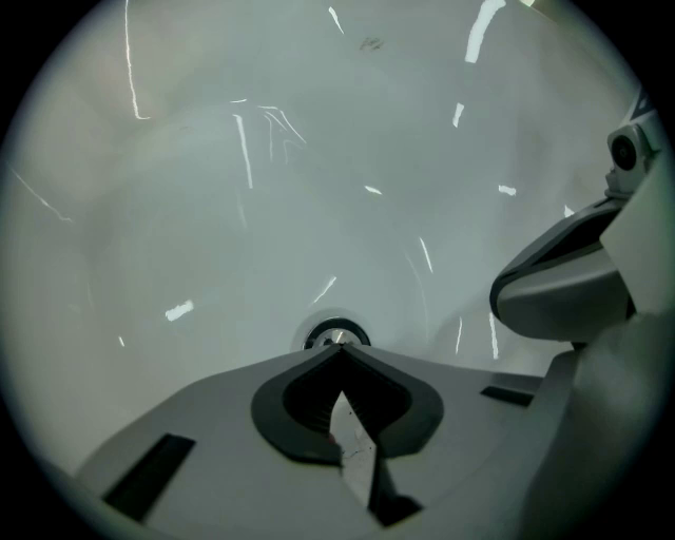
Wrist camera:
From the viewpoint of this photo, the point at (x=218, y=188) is 17 centimetres away.
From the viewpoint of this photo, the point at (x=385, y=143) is 21 centimetres away.
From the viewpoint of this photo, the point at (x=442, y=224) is 19 centimetres away.
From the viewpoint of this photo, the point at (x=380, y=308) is 17 centimetres away.
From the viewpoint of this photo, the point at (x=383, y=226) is 20 centimetres away.
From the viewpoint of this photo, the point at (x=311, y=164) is 22 centimetres away.
